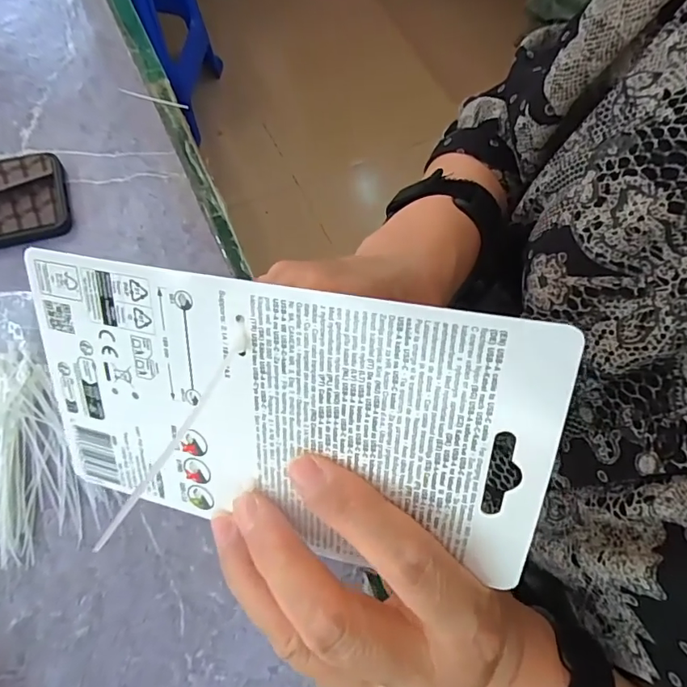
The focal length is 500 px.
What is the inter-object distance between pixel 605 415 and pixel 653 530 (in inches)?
1.98

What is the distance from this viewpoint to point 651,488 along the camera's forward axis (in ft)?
0.666

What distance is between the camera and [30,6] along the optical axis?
51.5 cm

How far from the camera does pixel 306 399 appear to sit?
158mm

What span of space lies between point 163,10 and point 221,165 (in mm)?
571

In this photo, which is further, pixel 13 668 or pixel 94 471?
pixel 13 668

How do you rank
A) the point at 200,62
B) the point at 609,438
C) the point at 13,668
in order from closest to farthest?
the point at 609,438 → the point at 13,668 → the point at 200,62

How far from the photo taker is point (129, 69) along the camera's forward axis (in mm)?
483

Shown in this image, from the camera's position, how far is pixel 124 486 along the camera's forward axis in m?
0.206

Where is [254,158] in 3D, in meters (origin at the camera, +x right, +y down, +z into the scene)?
(-0.242, -0.505, 1.373)

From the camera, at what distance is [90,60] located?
486 mm

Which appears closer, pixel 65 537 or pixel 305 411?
pixel 305 411

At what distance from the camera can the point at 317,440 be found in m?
0.162

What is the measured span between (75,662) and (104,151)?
39.0cm

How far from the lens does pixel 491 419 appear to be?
5.60 inches

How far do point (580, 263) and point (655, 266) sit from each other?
2.8 cm

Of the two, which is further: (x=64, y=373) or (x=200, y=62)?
(x=200, y=62)

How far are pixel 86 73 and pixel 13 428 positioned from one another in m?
0.347

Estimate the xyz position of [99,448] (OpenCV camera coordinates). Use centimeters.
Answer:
(-9.8, 4.2, 20.2)

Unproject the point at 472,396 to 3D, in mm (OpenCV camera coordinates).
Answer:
(36, 15, 141)

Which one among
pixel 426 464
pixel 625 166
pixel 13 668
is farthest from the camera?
pixel 13 668

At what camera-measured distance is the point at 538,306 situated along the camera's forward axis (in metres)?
0.233

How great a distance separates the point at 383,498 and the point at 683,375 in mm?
132
